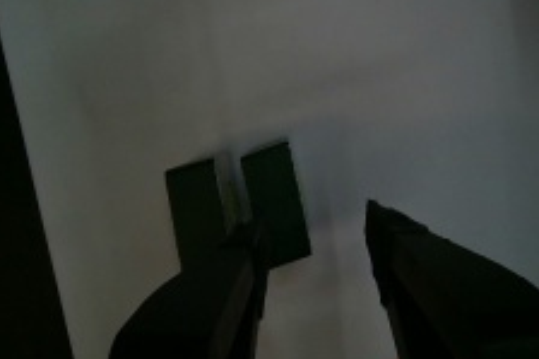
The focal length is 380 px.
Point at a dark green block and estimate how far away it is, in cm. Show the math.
Pixel: (273, 191)
Opposite edges: (254, 210), (298, 199)
Size in the image = √((298 - 254)² + (210 - 199)²) = 45 px
Physical size ≈ 2.1 cm
Depth = focal length × physical size / size in the image = 380 × 2.1 / 45 = 17.7 cm
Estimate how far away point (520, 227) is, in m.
0.197
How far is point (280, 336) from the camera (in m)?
0.202
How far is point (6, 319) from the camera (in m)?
0.200
